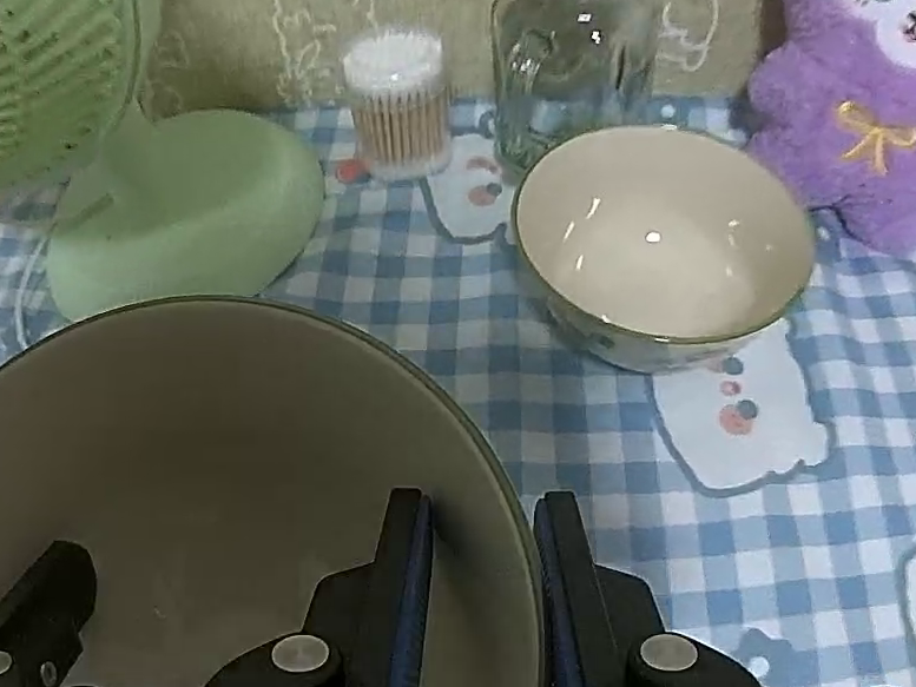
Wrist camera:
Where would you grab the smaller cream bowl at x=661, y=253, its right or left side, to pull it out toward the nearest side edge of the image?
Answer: right
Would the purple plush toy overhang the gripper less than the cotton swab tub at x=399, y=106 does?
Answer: no
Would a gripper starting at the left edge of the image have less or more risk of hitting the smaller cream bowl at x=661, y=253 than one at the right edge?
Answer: less
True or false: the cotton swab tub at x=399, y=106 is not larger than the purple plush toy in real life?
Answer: true
